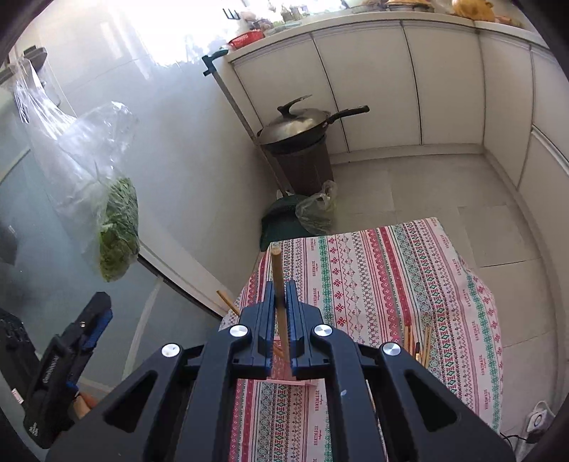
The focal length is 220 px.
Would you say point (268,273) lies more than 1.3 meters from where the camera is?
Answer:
No
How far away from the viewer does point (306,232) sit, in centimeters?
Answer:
89 centimeters
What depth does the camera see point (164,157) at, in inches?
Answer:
20 inches
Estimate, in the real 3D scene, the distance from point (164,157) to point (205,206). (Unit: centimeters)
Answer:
21 centimeters
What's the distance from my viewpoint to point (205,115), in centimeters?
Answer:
67 centimeters
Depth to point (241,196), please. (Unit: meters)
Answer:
0.87 meters
